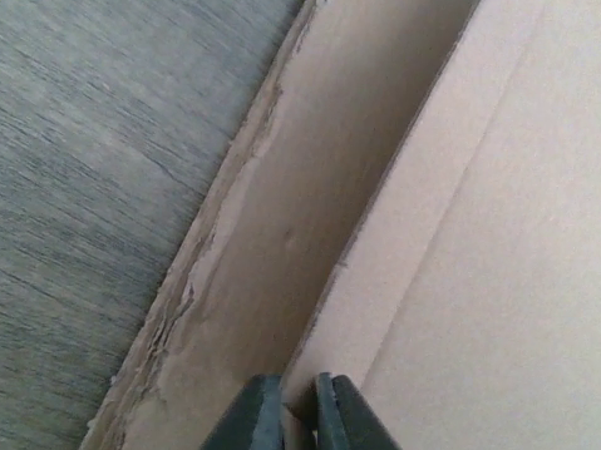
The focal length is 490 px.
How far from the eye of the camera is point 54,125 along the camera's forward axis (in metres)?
0.105

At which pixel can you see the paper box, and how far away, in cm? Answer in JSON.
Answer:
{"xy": [518, 240], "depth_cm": 17.1}

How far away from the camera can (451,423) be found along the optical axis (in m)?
0.148

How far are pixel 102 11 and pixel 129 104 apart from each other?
0.023 m

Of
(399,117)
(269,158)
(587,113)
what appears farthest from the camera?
(587,113)

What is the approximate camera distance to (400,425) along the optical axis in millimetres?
136

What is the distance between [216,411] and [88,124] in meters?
0.071

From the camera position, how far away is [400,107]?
0.155m

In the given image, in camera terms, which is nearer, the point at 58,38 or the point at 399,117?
the point at 58,38

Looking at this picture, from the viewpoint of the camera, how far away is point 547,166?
0.182 meters

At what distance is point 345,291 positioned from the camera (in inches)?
4.35

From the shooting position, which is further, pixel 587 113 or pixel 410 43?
pixel 587 113

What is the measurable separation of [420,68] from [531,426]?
0.130 meters

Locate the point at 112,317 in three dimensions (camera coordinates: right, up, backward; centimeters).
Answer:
(-4.2, -2.1, -10.8)

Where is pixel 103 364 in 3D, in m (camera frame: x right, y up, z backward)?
(-0.043, -0.031, -0.106)

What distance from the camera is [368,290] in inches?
4.52

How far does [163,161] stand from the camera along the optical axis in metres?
0.119

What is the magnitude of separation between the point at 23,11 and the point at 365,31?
9.3cm

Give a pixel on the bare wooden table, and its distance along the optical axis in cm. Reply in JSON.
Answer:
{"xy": [29, 177], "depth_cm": 10.2}
